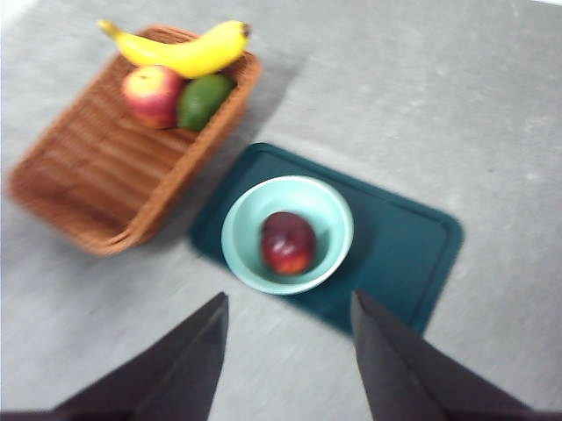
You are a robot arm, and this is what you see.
How far left/right must the TCP travel to sit in line with the dark tray at pixel (400, 241)? A rough figure will do. Write numbers in words. Twelve centimetres right
Please check if the fingers are aligned to the teal bowl at pixel (244, 230) within 5 centimetres. No
How far forward is the dark tray at pixel (400, 241), measured from the fingertips along where the gripper points? A rough figure will do. Write numbers in words. Twenty-seven centimetres
I need the approach-axis distance from the fingertips to the teal bowl at pixel (244, 230). A rough figure will do. Write numbers in words. Twenty-seven centimetres
